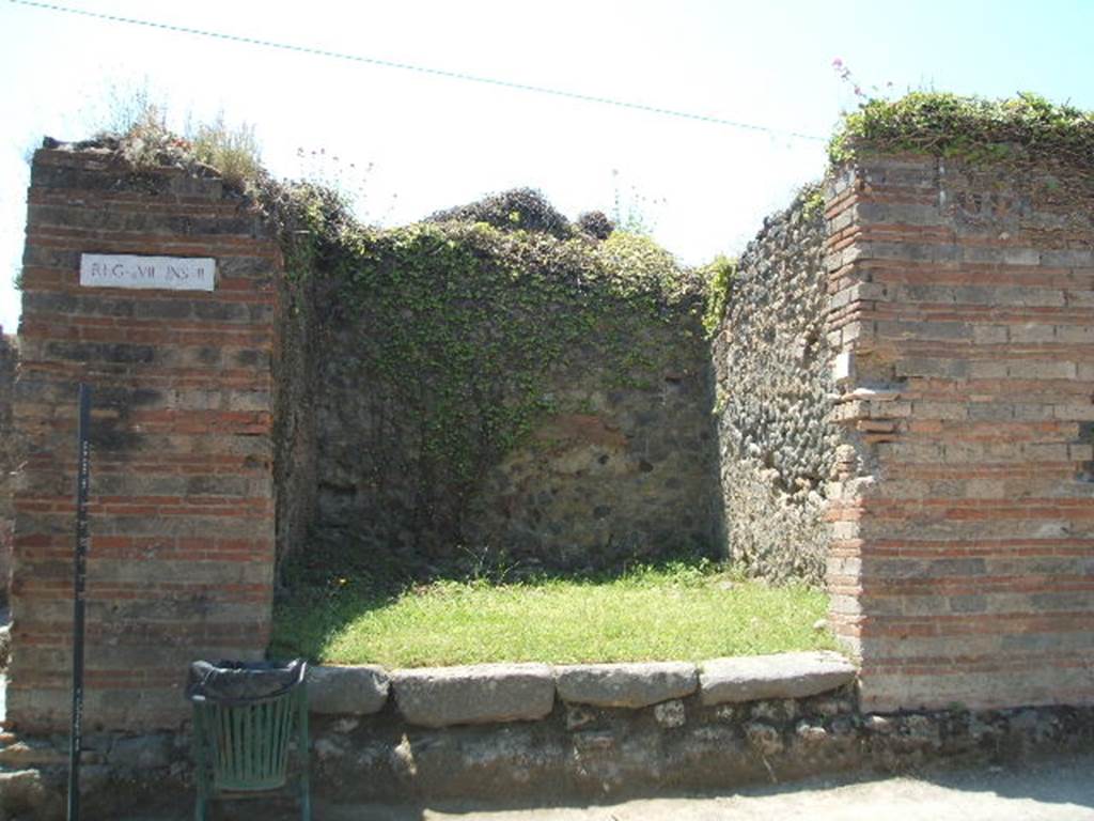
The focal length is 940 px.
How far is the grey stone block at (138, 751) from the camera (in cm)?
496.1
